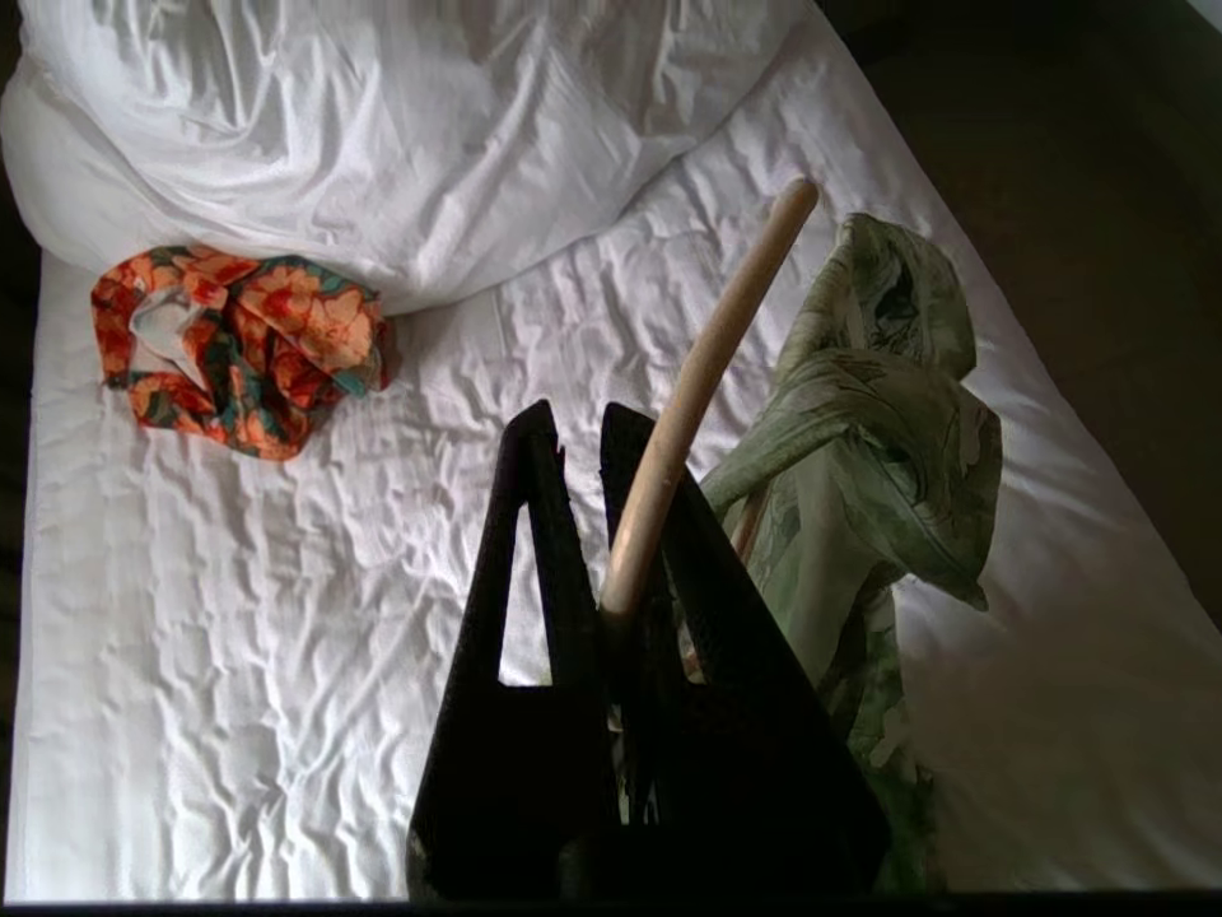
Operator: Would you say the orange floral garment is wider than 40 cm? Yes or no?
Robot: no
